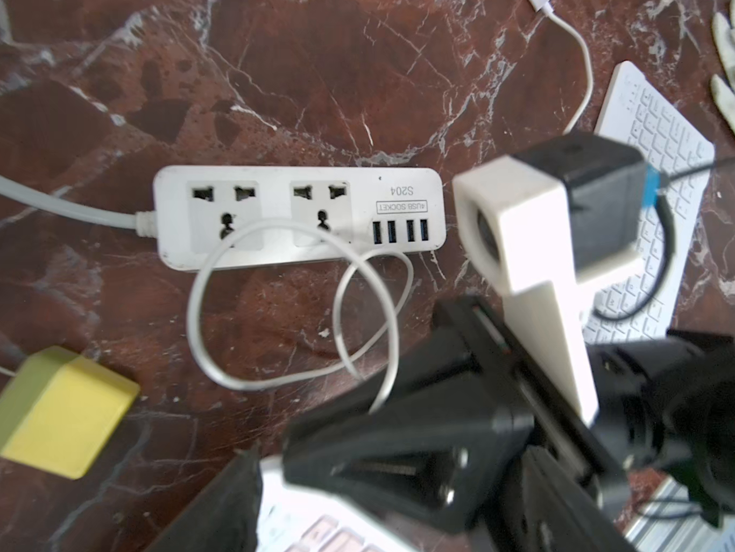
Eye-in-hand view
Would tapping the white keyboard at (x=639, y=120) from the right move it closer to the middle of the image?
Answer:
Yes
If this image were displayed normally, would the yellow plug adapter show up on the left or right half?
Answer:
Left
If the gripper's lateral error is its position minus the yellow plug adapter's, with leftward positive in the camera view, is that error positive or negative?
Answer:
Negative
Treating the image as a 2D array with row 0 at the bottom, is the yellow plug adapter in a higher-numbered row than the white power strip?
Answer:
No
